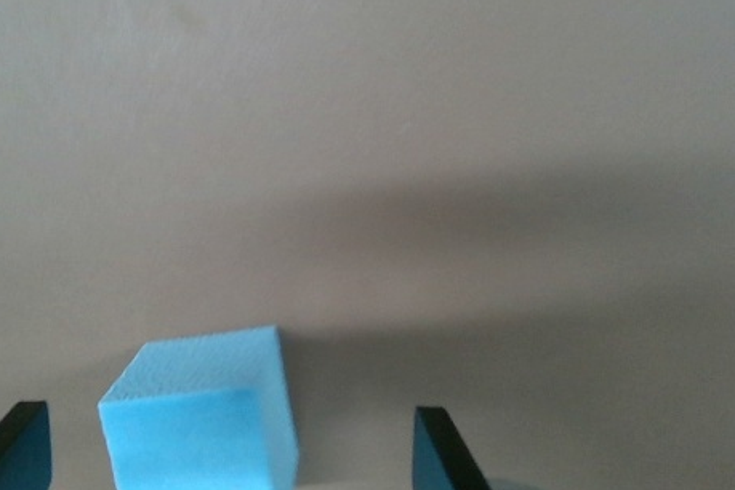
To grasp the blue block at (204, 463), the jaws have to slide left.
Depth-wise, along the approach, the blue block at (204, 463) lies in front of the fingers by 4 cm.
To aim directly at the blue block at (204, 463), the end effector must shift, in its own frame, down.
